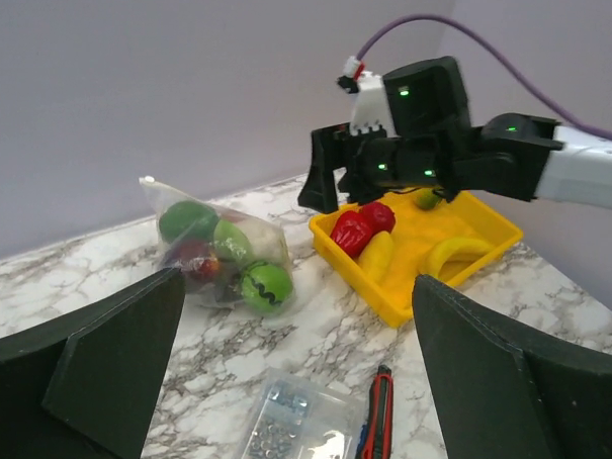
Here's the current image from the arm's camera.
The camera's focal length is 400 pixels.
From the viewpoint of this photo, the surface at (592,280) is 0.785 metres away.
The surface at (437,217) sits 0.871 metres from the camera.
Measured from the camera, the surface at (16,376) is 0.067 metres away.
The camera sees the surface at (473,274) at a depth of 0.762 metres.
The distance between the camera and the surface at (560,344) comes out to 0.084 metres.
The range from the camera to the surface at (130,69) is 0.569 metres.
